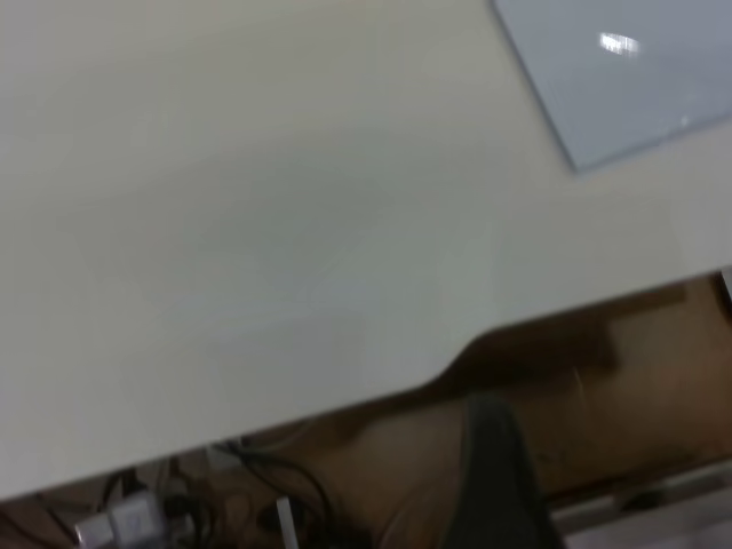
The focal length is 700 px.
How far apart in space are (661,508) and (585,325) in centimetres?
35.3

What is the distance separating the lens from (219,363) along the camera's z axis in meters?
0.461

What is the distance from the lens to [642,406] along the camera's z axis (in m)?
1.298

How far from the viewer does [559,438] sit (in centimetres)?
128.2

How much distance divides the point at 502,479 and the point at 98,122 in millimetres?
477

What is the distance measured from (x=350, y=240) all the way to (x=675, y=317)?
1.041 meters

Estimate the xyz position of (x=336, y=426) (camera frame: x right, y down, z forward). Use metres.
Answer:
(-0.067, 0.261, 1.274)

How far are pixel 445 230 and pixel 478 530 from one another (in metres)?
0.408

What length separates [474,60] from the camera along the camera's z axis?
1.691 ft

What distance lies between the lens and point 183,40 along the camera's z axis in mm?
515

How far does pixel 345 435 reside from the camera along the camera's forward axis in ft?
4.172

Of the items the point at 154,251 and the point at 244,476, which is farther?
the point at 244,476

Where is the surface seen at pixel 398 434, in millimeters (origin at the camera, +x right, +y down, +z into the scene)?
(45, 276, 1276)

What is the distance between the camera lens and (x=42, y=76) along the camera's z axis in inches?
19.94

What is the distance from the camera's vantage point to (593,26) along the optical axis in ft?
1.710

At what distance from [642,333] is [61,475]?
1.128m

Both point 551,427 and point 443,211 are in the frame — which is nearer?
point 443,211

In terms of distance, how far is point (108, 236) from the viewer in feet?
1.575

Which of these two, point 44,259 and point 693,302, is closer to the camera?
point 44,259

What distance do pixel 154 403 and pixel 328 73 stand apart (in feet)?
0.856

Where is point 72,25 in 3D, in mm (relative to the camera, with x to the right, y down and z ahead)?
(-220, -188, 516)
